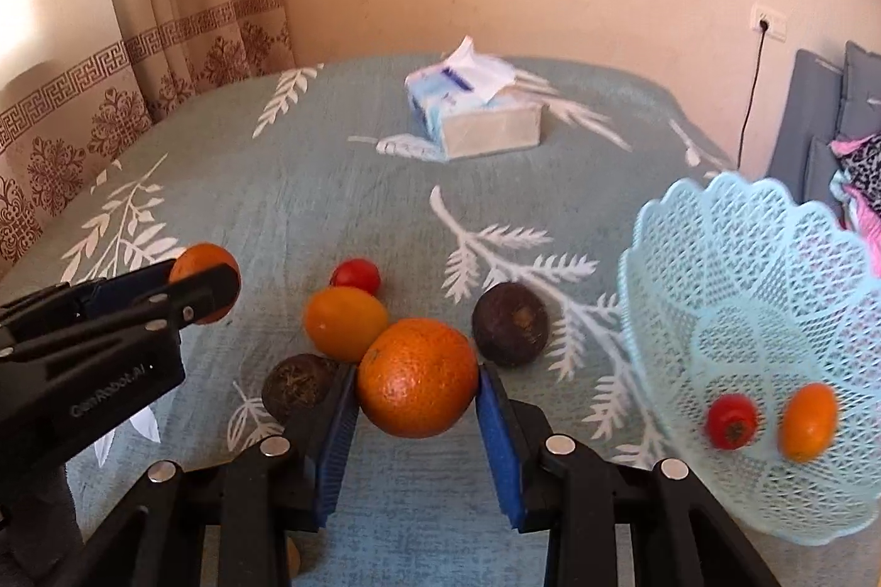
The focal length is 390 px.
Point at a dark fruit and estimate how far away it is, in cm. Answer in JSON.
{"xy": [510, 325], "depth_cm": 17.4}
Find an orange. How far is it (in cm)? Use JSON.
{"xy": [416, 385], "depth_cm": 10.4}
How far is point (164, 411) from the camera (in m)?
0.18
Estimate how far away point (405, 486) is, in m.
0.15
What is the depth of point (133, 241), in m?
0.29
